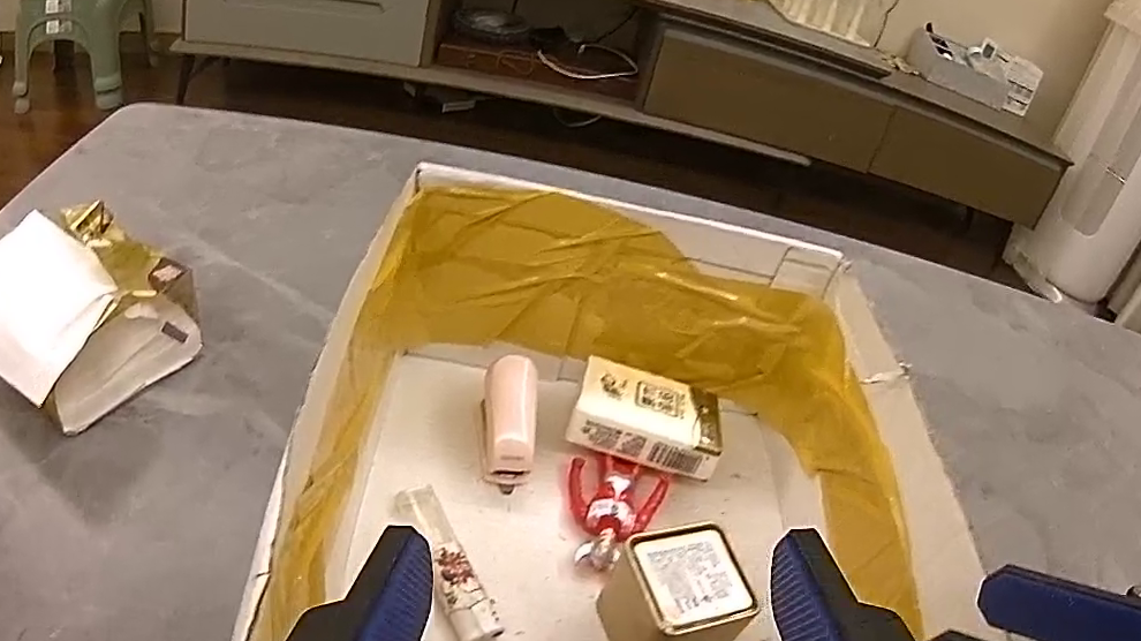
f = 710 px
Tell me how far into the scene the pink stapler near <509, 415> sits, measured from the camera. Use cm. 33.2 centimetres
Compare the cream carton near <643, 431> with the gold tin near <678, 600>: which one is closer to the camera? the gold tin
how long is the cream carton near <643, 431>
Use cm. 7.5 centimetres
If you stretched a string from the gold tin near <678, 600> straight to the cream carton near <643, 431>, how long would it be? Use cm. 9.9 centimetres
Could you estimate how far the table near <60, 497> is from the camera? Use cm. 26.4 centimetres
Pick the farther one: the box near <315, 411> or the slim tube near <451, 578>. the slim tube
